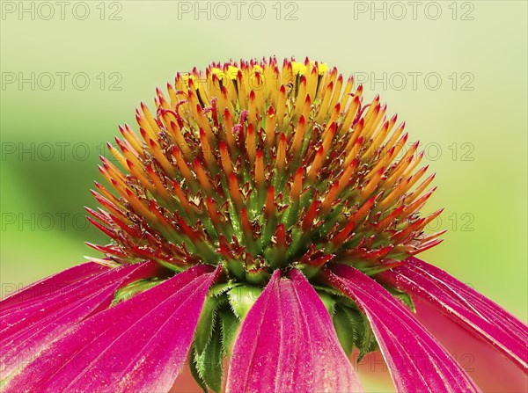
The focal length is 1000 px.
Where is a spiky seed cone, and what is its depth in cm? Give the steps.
Pixel: (265, 177)
Edges: (101, 171), (431, 177)
Size in the image = √((431 − 101)² + (177 − 171)²) = 330 px
Real size ≈ 3.3 cm
Distance from the camera = focal length × real size ÷ size in the image = 1000 × 3.3 ÷ 330 = 10.0 cm
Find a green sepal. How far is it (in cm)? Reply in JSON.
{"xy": [207, 322], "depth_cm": 9.2}
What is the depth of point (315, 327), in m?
0.083
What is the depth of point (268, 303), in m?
0.087
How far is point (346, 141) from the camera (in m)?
0.103
